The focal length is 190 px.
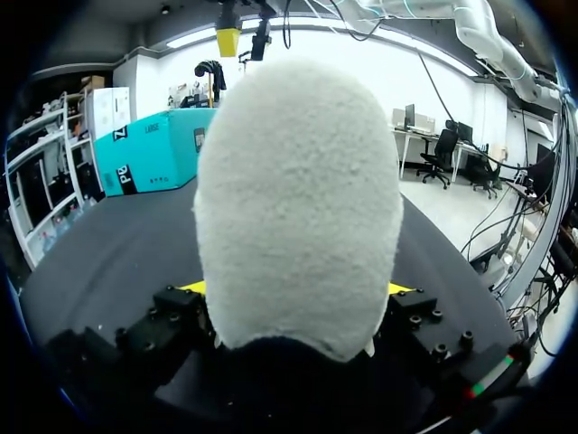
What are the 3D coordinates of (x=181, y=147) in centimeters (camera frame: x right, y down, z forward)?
(-22.6, -13.1, 32.2)

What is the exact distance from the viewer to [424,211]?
1.742 meters

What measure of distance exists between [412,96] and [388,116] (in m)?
0.737

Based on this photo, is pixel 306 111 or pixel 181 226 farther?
pixel 181 226

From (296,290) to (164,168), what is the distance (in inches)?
14.68

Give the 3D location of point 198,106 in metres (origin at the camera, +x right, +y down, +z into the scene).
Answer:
(-1.437, -1.604, 2.287)

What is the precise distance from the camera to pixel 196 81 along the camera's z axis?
2.471 metres

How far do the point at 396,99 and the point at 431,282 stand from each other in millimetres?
3703

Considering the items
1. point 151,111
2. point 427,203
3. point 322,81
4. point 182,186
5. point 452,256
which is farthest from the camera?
point 151,111

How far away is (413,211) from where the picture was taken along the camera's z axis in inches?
9.23

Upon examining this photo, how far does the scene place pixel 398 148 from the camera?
9.119 feet

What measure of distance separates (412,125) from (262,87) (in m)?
3.295

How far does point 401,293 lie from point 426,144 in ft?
11.021

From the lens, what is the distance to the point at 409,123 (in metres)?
2.400

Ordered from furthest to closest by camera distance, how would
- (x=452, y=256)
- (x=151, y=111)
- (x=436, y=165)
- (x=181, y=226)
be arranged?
(x=151, y=111) → (x=436, y=165) → (x=181, y=226) → (x=452, y=256)

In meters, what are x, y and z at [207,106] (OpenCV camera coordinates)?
(-1.266, -1.561, 2.275)

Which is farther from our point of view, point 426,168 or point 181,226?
point 426,168

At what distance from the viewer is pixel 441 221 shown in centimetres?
155.8

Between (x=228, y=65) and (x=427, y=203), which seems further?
(x=228, y=65)

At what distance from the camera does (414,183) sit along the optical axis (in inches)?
97.19

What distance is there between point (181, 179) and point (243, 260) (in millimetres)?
362

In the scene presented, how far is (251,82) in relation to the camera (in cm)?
4.4

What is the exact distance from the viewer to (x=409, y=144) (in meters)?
2.903
